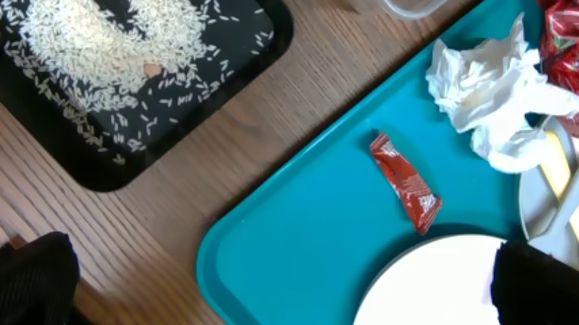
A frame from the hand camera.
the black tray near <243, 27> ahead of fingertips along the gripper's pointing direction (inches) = 10.0
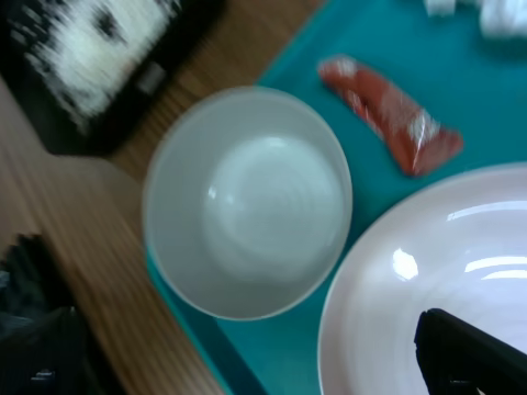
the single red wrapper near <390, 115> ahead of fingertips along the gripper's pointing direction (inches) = 4.8
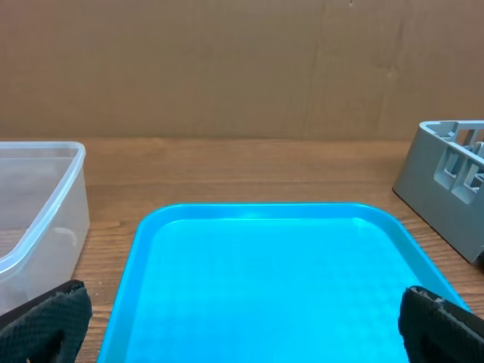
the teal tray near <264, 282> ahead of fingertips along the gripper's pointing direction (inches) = 6.7
